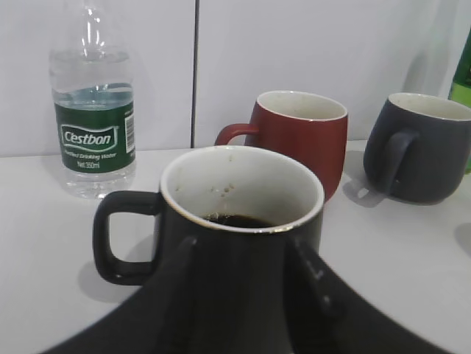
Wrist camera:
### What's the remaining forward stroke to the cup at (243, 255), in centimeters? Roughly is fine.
Around 2 cm forward.

